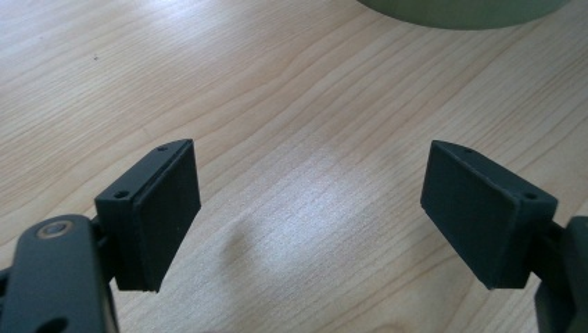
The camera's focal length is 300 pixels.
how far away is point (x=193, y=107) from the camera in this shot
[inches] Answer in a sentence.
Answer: Looking through the camera, point (x=193, y=107) is about 6.1 in away.
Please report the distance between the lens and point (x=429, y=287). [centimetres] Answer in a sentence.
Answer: From the viewpoint of this photo, point (x=429, y=287) is 10.8 cm away.
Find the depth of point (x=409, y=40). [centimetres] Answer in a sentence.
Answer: The z-distance from the camera to point (x=409, y=40) is 16.6 cm.
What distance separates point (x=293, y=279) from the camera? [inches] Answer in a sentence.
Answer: The estimated depth of point (x=293, y=279) from the camera is 4.4 in.
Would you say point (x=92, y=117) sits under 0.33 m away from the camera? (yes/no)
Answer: Yes.
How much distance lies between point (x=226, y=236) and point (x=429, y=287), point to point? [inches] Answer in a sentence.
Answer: Measured in 3D, the distance from point (x=226, y=236) to point (x=429, y=287) is 3.1 in.
